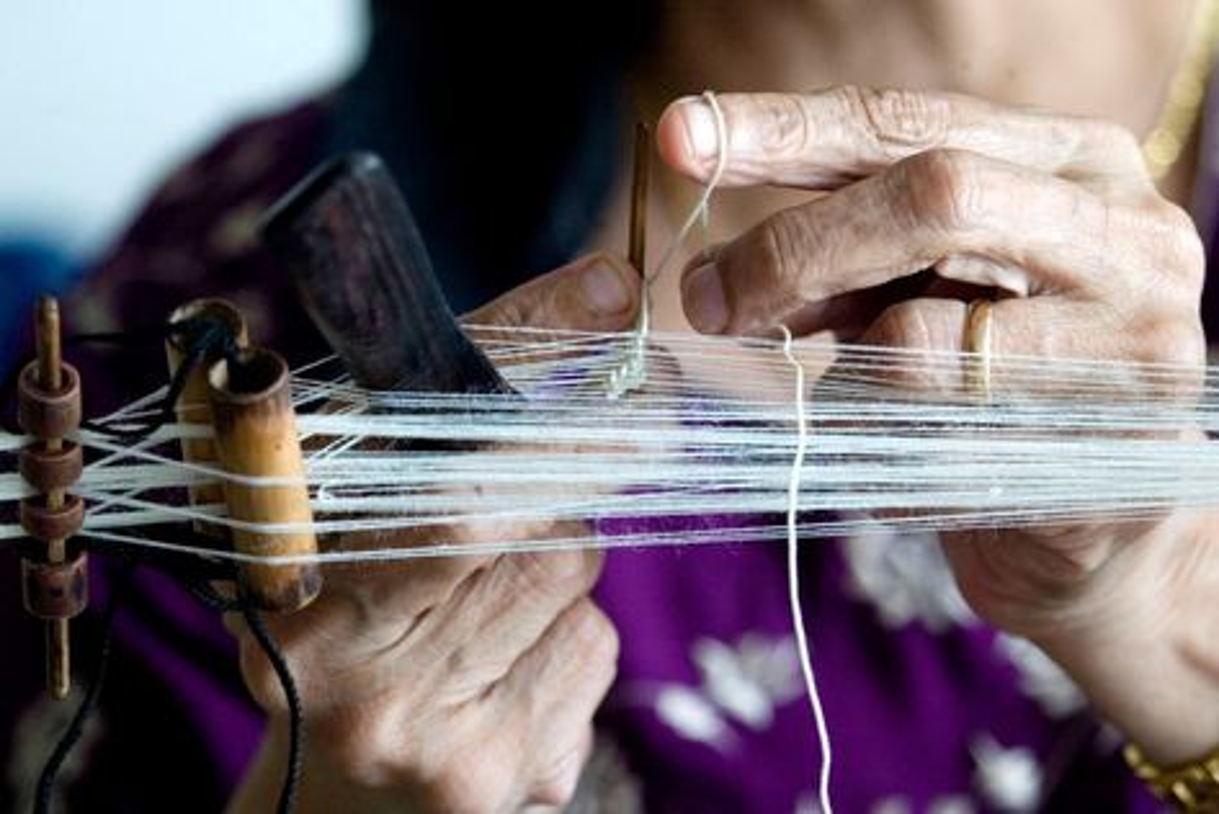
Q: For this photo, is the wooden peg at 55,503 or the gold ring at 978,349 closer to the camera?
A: the wooden peg
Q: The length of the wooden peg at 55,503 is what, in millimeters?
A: 82 millimeters
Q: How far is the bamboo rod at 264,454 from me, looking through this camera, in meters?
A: 0.517 meters
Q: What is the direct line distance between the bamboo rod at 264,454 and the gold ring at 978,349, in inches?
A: 7.5 inches
